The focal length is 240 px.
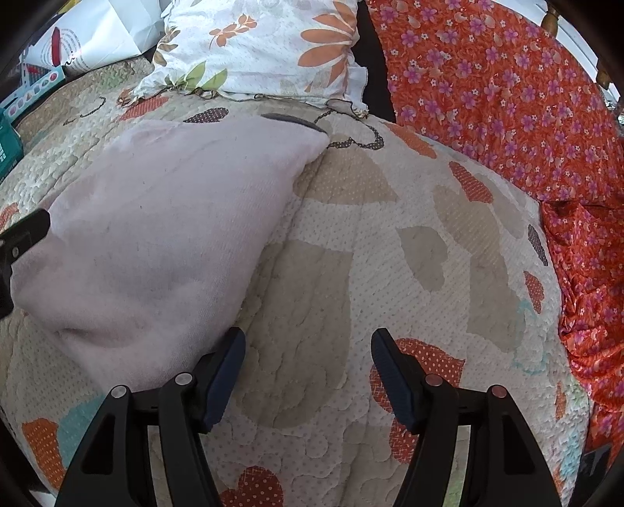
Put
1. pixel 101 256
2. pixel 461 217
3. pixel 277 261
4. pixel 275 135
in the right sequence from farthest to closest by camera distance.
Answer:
pixel 461 217, pixel 275 135, pixel 277 261, pixel 101 256

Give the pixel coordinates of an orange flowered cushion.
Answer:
[506,97]

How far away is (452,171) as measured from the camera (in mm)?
283

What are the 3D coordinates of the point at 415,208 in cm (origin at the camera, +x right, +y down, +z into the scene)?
(11.0, -6.1, 22.3)

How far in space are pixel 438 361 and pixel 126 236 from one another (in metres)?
0.23

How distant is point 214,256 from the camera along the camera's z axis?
4.36 inches

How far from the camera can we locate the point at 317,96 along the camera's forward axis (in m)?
0.29

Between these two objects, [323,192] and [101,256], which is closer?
[101,256]

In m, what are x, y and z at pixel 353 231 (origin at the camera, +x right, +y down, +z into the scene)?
(0.038, -0.030, 0.191)

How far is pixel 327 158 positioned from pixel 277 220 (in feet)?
0.41

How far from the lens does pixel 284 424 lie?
0.372 feet

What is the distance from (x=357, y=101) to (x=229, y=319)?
390 millimetres

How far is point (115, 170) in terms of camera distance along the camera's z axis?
145 millimetres

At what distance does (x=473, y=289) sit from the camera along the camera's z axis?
19.2cm

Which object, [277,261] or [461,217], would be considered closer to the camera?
[277,261]

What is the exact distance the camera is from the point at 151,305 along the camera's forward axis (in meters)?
0.10

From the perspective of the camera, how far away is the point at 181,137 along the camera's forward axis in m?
0.19

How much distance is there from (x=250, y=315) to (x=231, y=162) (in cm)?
10.7
